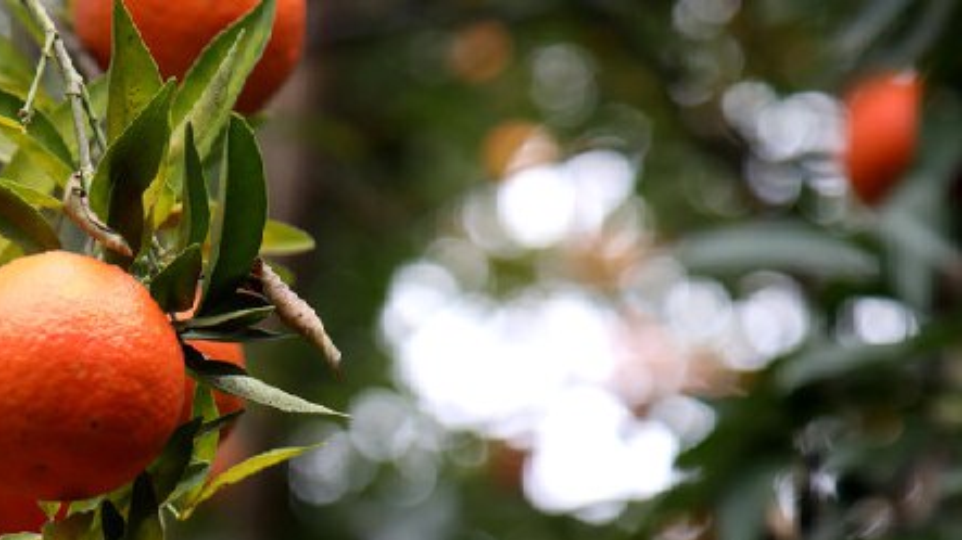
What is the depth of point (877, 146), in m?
1.872
